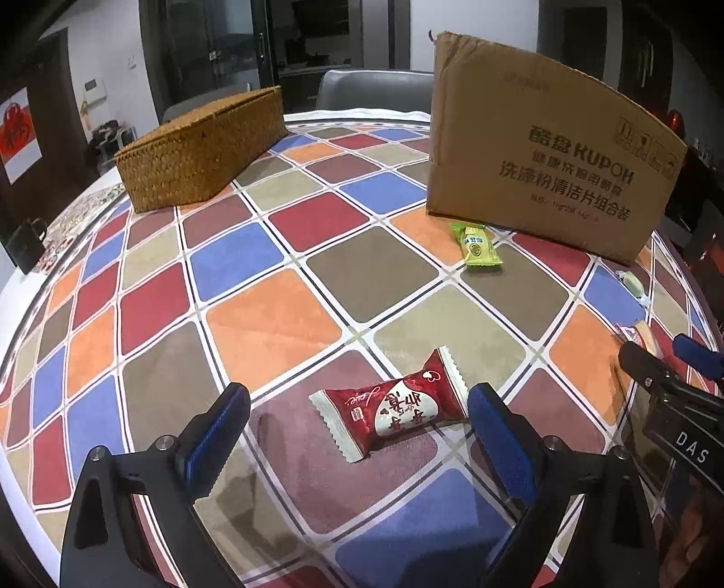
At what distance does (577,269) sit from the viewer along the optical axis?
177mm

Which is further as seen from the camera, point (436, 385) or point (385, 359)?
point (385, 359)

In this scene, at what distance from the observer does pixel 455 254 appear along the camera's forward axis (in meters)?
0.186

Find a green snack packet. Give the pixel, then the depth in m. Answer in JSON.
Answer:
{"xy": [478, 244], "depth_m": 0.175}

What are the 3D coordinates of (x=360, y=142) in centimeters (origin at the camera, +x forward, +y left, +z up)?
(34.8, -0.3, 23.7)

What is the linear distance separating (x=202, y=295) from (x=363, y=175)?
19.8 centimetres

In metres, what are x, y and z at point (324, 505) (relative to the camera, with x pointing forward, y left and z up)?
(0.094, 0.014, -0.082)

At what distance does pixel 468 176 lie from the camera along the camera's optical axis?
178mm

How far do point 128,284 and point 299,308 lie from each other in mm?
172

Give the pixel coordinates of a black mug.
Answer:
[25, 244]

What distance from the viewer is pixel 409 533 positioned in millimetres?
85

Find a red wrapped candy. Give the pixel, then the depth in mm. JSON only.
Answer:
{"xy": [392, 410], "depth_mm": 104}

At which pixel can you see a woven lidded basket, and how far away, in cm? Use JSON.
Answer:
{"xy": [202, 147], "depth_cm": 22.2}

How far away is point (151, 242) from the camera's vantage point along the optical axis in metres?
0.220

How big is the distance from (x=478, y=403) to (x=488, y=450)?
0.020 metres

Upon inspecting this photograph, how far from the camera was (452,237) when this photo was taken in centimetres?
19.8

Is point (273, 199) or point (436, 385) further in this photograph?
point (273, 199)

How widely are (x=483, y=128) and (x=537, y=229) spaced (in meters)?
0.099

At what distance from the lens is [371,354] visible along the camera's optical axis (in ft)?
0.459

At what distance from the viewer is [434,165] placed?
0.181 meters

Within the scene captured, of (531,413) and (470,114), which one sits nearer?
(531,413)
